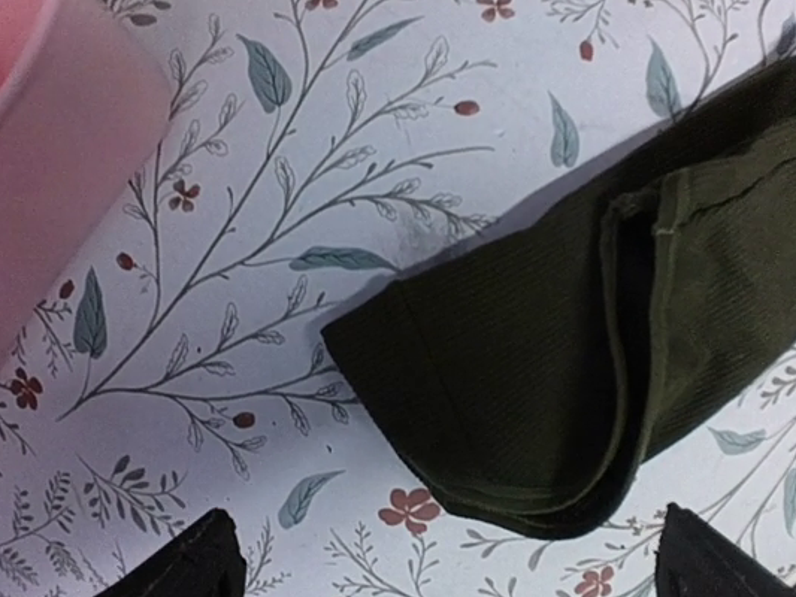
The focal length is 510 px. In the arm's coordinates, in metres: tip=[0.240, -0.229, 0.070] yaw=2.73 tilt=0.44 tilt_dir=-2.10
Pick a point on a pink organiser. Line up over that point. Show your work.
Pink organiser: at (70, 99)
Going straight down, the gripper lands at: (440, 462)
Gap right in the picture ≈ -0.092 m
Gap up in the picture ≈ 0.098 m
Picture right, in the arm's axes = (cos(yaw), sin(yaw)) = (cos(2.73), sin(2.73)) = (-0.916, 0.400)
Picture up, in the arm's axes = (-sin(yaw), cos(yaw)) = (-0.400, -0.916)
Move = gap right × picture right + gap up × picture up = -0.092 × (-0.916, 0.400) + 0.098 × (-0.400, -0.916) = (0.045, -0.127) m
Target = tip + move = (0.240, -0.229) + (0.045, -0.127) = (0.285, -0.356) m
Distance to move = √(0.045² + (-0.127)²) = 0.135 m
Lined up before moving (within 0.02 m)? 0.135 ≥ 0.02, so no
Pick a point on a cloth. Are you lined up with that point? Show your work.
Cloth: at (538, 363)
Going straight down, the gripper lands at: (440, 462)
Gap right in the picture ≈ 0.029 m
Gap up in the picture ≈ 0.028 m
Picture right, in the arm's axes = (cos(yaw), sin(yaw)) = (cos(2.73), sin(2.73)) = (-0.916, 0.400)
Picture up, in the arm's axes = (-sin(yaw), cos(yaw)) = (-0.400, -0.916)
Move = gap right × picture right + gap up × picture up = 0.029 × (-0.916, 0.400) + 0.028 × (-0.400, -0.916) = (-0.038, -0.014) m
Target = tip + move = (0.240, -0.229) + (-0.038, -0.014) = (0.202, -0.243) m
Distance to move = √((-0.038)² + (-0.014)²) = 0.040 m
Lined up (within 0.02 m)? 0.040 ≥ 0.02, so no
